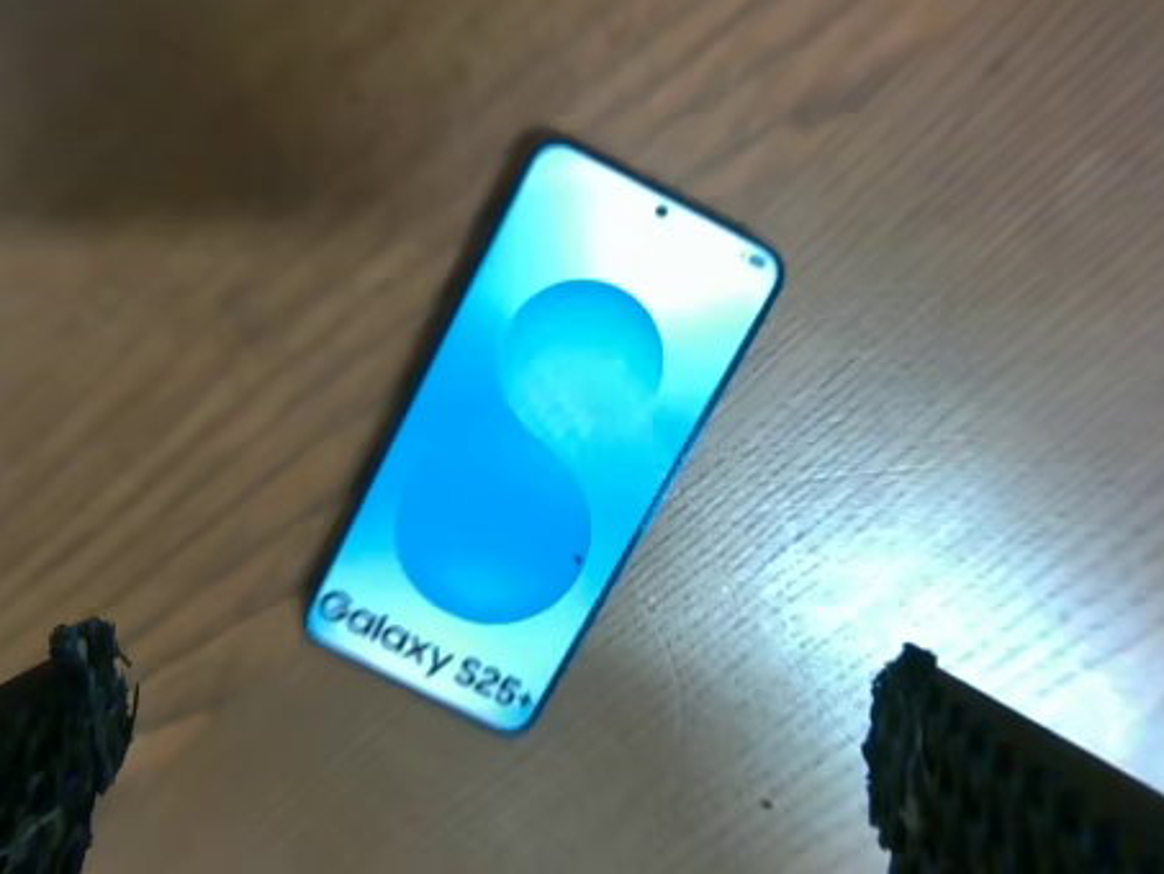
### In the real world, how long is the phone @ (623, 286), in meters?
~0.152 m

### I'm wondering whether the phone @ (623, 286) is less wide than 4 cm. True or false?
false

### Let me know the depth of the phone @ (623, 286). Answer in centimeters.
~21.7 cm

